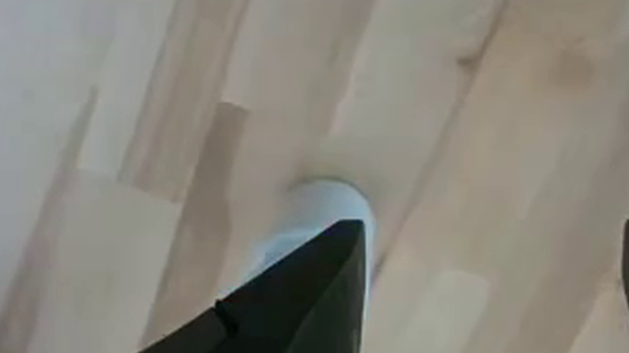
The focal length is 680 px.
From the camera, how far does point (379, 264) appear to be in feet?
0.959

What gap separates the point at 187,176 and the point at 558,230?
0.156m

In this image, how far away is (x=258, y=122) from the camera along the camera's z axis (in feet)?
0.913

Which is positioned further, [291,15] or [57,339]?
[57,339]

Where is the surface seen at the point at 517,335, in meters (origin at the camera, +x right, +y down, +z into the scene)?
(0.091, 0.071, 0.296)

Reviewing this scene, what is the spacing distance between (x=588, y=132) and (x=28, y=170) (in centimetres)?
22.6

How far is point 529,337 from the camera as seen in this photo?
0.295 m

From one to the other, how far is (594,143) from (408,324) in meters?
0.113

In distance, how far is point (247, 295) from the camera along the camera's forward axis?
0.081m

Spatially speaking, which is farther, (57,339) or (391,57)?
(57,339)

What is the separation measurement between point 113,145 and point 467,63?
144 mm

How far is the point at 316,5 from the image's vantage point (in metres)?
0.260

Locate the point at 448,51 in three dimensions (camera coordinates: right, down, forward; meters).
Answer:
(0.052, -0.049, 0.259)

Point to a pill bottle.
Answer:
(316, 228)

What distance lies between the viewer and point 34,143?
11.51 inches

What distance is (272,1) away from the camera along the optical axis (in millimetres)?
262

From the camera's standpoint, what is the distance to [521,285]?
0.287 metres
